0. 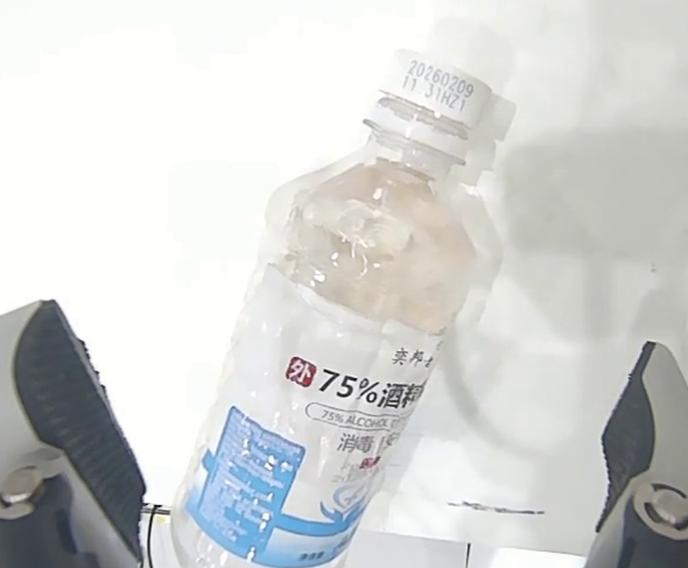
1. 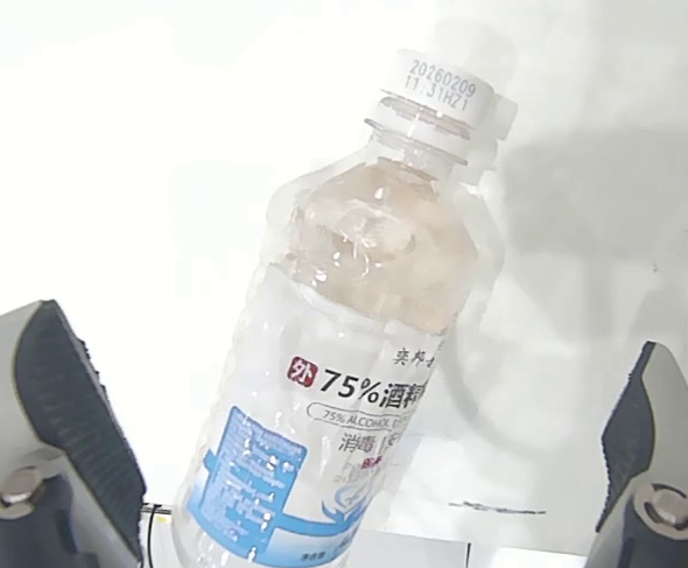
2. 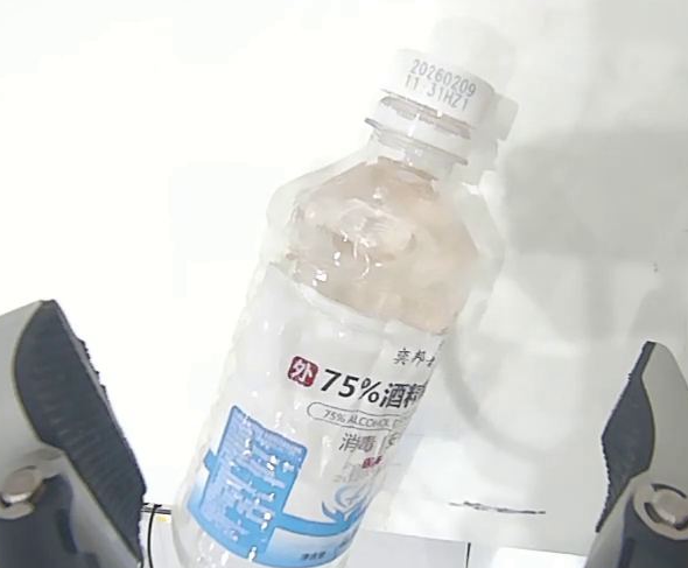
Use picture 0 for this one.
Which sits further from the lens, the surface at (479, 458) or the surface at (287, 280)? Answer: the surface at (479, 458)
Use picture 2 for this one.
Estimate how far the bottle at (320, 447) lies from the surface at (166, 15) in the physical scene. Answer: 16.5 centimetres
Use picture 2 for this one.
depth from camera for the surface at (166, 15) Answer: 21.0 centimetres
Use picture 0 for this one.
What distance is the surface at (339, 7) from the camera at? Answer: 19.7 centimetres
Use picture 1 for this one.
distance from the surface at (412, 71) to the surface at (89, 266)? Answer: 16.7 centimetres
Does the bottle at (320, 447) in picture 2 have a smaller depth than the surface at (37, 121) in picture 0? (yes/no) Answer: yes
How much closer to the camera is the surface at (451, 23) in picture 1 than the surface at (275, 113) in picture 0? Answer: 3.0 centimetres
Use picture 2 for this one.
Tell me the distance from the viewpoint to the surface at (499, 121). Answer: 19.5 centimetres
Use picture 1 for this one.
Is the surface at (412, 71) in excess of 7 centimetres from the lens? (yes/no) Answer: yes
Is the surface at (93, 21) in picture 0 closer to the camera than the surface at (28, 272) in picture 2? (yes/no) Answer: yes
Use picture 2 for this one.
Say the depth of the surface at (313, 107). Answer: 20.5 centimetres
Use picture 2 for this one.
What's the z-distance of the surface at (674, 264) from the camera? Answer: 19.1 centimetres
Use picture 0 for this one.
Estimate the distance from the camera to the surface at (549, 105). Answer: 19.2 centimetres
